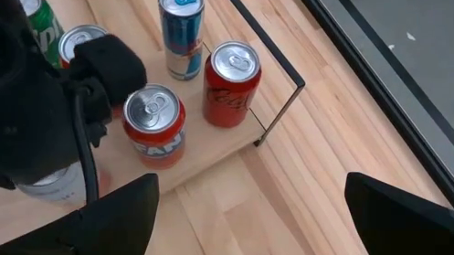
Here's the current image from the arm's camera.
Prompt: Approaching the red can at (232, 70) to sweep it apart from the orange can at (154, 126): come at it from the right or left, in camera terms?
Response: left

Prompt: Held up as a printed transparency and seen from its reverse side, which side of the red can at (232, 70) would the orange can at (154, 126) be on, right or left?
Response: right

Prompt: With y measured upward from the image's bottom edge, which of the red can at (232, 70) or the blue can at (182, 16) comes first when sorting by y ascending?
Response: the red can

